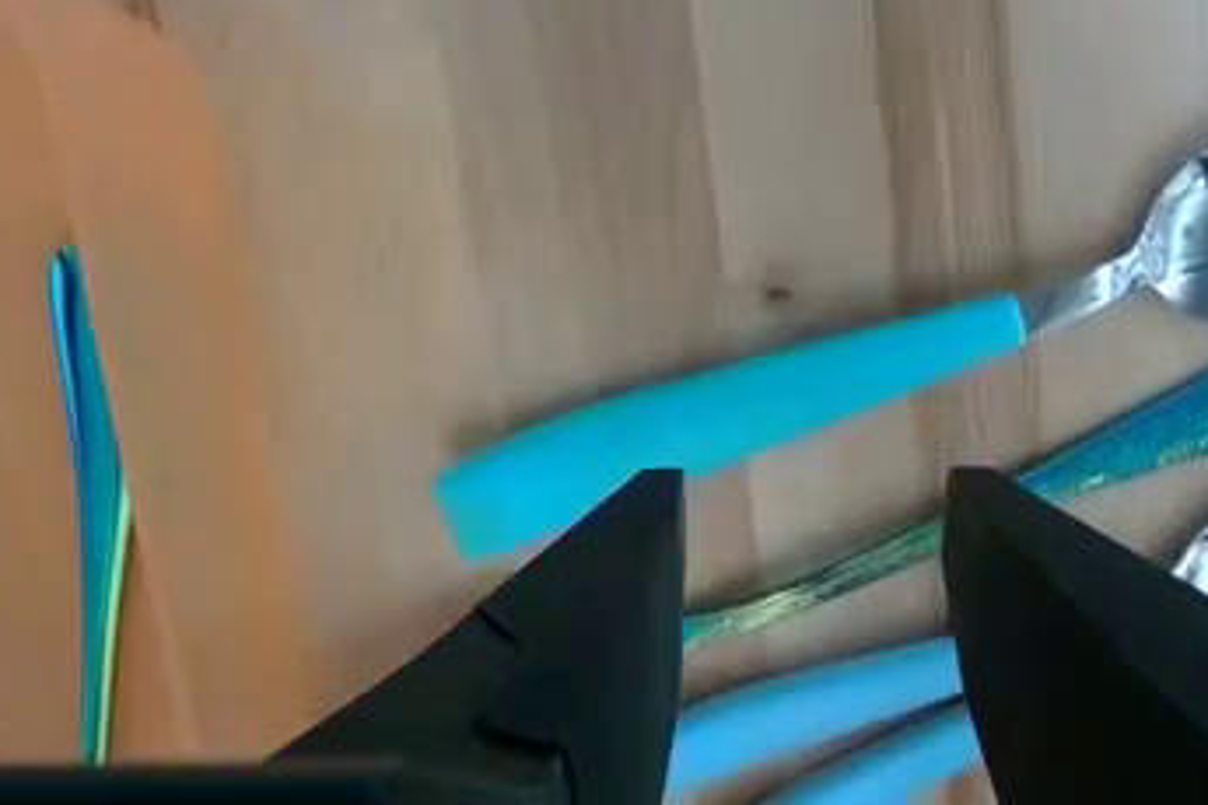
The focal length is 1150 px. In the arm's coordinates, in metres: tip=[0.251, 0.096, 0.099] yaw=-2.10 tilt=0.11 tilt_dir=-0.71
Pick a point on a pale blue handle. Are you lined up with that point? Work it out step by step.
Pale blue handle: pixel (695, 425)
Going straight down, the gripper lands at: (783, 298)
Gap right in the picture ≈ -0.017 m
Gap up in the picture ≈ -0.023 m
Picture right, in the arm's axes = (cos(yaw), sin(yaw)) = (cos(-2.10), sin(-2.10)) = (-0.505, -0.863)
Picture up, in the arm's axes = (-sin(yaw), cos(yaw)) = (0.863, -0.505)
Move = gap right × picture right + gap up × picture up = -0.017 × (-0.505, -0.863) + (-0.023) × (0.863, -0.505) = (-0.011, 0.026) m
Target = tip + move = (0.251, 0.096) + (-0.011, 0.026) = (0.240, 0.122) m
Length of the move = √((-0.011)² + 0.026²) = 0.028 m
Lined up (within 0.02 m)? 0.028 ≥ 0.02, so no
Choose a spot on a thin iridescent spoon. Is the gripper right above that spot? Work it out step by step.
Thin iridescent spoon: pixel (103, 502)
Going straight down, the gripper lands at: (783, 298)
Gap right in the picture ≈ -0.124 m
Gap up in the picture ≈ -0.035 m
Picture right, in the arm's axes = (cos(yaw), sin(yaw)) = (cos(-2.10), sin(-2.10)) = (-0.505, -0.863)
Picture up, in the arm's axes = (-sin(yaw), cos(yaw)) = (0.863, -0.505)
Move = gap right × picture right + gap up × picture up = -0.124 × (-0.505, -0.863) + (-0.035) × (0.863, -0.505) = (0.032, 0.125) m
Target = tip + move = (0.251, 0.096) + (0.032, 0.125) = (0.283, 0.221) m
Length of the move = √(0.032² + 0.125²) = 0.129 m
Lined up (within 0.02 m)? 0.129 ≥ 0.02, so no
